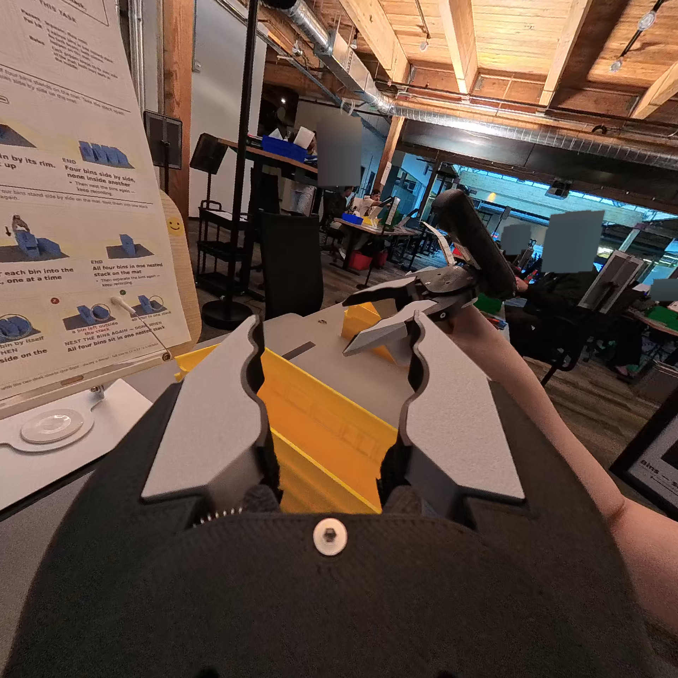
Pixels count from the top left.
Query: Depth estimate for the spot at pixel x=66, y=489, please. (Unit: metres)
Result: approximately 0.341 metres
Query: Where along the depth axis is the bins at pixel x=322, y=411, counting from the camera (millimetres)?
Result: approximately 366 millimetres
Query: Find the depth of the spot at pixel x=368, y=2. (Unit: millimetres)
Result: approximately 3632 millimetres
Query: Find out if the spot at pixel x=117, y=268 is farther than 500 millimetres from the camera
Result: no
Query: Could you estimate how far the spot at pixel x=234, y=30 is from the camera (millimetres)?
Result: approximately 4075 millimetres
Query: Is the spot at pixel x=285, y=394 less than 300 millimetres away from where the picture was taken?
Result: no
